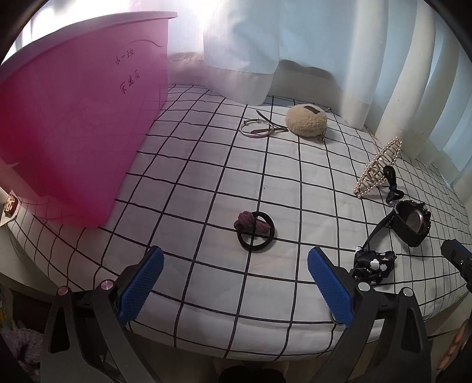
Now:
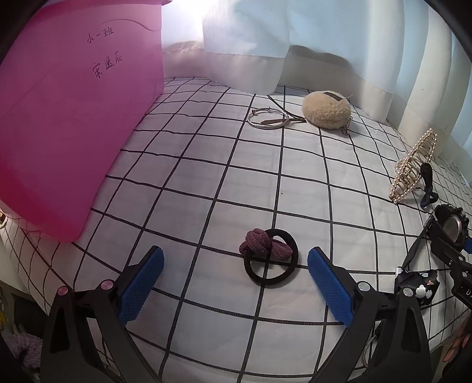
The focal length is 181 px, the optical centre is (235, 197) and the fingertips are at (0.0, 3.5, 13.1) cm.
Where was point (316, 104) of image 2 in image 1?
[297, 117]
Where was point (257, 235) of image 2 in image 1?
[246, 215]
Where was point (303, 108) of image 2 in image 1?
[286, 119]
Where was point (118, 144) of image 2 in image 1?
[134, 147]
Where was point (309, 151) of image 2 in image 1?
[288, 156]
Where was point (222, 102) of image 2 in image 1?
[219, 113]
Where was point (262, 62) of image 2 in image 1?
[254, 77]
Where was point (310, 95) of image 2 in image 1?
[293, 108]
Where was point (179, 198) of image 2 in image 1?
[189, 191]
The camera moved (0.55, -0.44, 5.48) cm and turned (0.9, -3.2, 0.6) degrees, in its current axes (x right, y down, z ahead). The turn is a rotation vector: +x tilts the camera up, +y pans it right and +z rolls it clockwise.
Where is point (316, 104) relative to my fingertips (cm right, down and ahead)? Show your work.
Same point in image 1: (297, 117)
Lens distortion: too large to triangulate
Depth by eye ≈ 18.3 cm
Right of the camera ≈ 9.8 cm
Down from the camera ≈ -11.3 cm
From the fingertips = (right, down, depth) − fingertips = (9.8, -11.3, 18.3) − (0.0, 3.5, 13.1) = (9.8, -14.8, 5.2) cm
Is that point where the fingertips would close? no
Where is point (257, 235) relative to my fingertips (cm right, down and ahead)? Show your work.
Same point in image 1: (246, 215)
Lens distortion: small
With the camera's turn undone = (246, 215) rotated by (-0.9, 3.2, -0.6) degrees = (256, 218)
Disparity in y = 218 − 235 = -17 px
Pixels from centre = 218 − 197 = 21 px
Depth = (focal length × move down − pixels from centre × move ahead) ÷ disparity = (181 × (-0.44) − 21 × 5.48) ÷ (-17) = (-79.64 − 115.08) ÷ (-17) = -194.72 ÷ (-17) = 11.5 cm
Right of the camera = (x − centre x) × depth ÷ focal length = (257 − 235) × 11.5 ÷ 181 = 1.4 cm
Down from the camera = (y − centre y) × depth ÷ focal length = (235 − 197) × 11.5 ÷ 181 = 2.4 cm
From the fingertips = (right, down, depth) − fingertips = (1.4, 2.4, 11.5) − (0.0, 3.5, 13.1) = (1.4, -1.1, -1.6) cm
Is that point where the fingertips would close? maybe
